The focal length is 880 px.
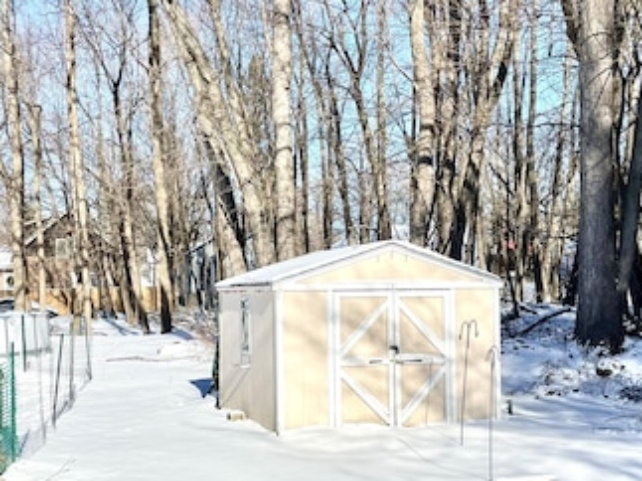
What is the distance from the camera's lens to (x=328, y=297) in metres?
12.0

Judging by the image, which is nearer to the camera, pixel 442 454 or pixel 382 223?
pixel 442 454

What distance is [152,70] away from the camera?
101ft

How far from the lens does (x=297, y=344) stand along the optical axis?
39.0 ft

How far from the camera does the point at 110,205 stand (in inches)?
1612

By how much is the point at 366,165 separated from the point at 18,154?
12216mm

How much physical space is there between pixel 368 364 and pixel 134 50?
2581cm

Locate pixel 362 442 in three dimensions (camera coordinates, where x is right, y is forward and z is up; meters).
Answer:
(0.53, 11.11, -2.58)

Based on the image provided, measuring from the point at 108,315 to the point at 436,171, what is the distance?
25271 mm

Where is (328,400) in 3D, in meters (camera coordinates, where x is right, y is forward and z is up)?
(0.11, 11.98, -2.20)

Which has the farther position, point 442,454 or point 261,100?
point 261,100

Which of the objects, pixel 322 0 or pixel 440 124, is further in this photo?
pixel 322 0

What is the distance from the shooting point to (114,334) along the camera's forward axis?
32747mm

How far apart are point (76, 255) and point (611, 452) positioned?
2941cm

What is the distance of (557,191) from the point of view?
32.6 meters

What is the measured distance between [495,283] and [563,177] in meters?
23.7

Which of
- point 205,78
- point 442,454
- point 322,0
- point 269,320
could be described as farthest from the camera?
point 322,0

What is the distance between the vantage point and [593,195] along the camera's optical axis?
16261 mm

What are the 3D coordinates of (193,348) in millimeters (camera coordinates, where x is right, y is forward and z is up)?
(-3691, 25591, -3159)

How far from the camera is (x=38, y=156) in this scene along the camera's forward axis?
3820 cm

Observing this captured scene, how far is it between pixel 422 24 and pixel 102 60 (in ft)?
64.6

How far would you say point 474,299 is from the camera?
12.6 meters

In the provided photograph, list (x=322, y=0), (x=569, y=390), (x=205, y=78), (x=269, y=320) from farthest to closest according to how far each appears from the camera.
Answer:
(x=322, y=0)
(x=205, y=78)
(x=569, y=390)
(x=269, y=320)
